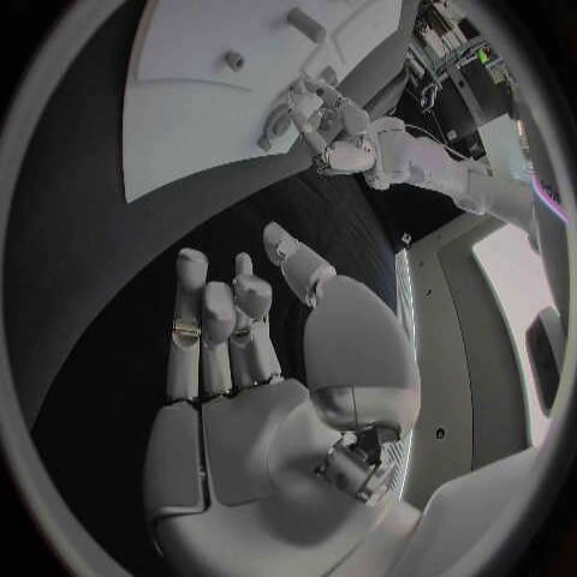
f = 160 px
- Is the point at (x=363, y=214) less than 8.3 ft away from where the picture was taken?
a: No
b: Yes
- b
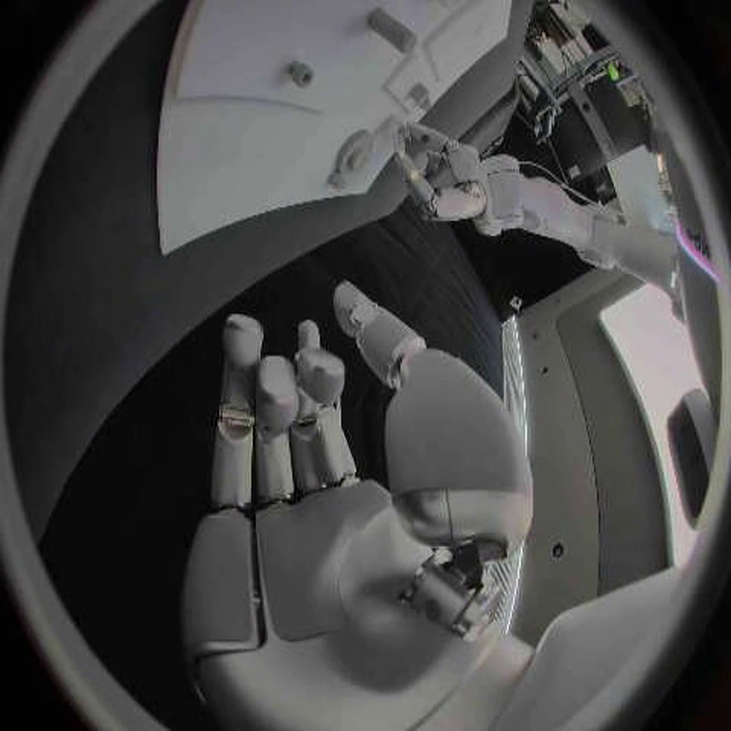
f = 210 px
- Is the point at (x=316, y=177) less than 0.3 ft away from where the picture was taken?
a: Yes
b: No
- b
